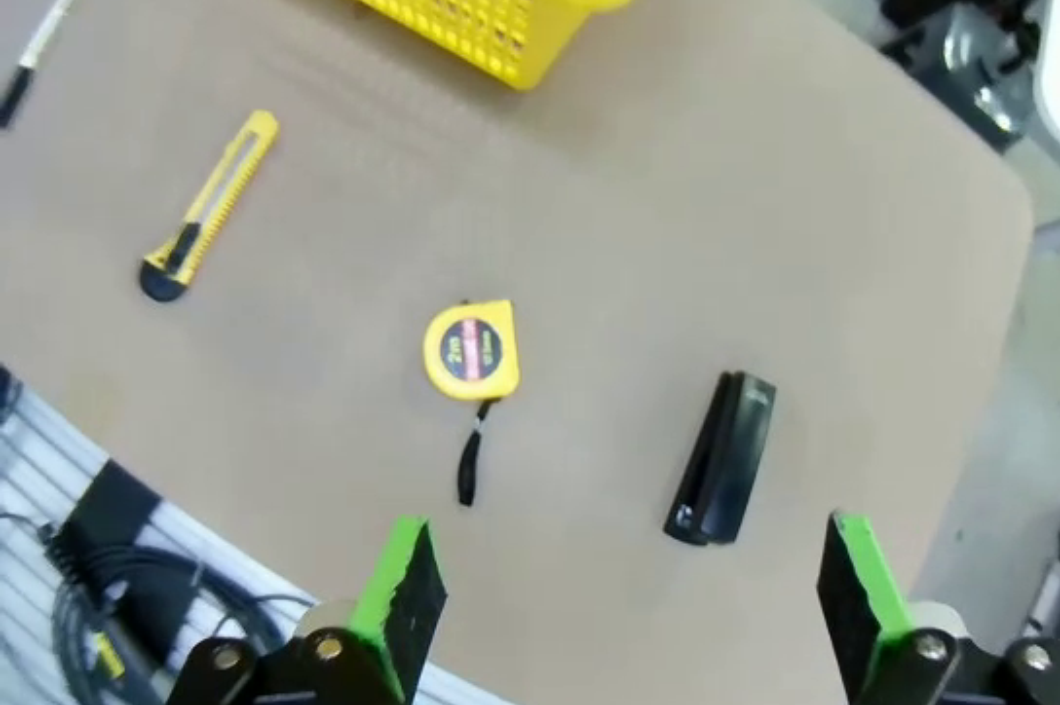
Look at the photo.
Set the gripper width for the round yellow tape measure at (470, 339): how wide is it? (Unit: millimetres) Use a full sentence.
The round yellow tape measure at (470, 339) is approximately 56 millimetres in width.
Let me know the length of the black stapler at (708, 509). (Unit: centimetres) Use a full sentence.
From one end to the other, the black stapler at (708, 509) is roughly 11.6 centimetres.
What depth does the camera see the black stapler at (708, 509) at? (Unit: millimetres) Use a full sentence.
The black stapler at (708, 509) appears at a camera distance of 420 millimetres.
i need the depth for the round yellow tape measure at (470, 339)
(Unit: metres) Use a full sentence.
The round yellow tape measure at (470, 339) appears at a camera distance of 0.426 metres.
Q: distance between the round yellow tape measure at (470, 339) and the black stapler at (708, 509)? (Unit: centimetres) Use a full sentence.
The distance separating the round yellow tape measure at (470, 339) and the black stapler at (708, 509) is roughly 17.9 centimetres.
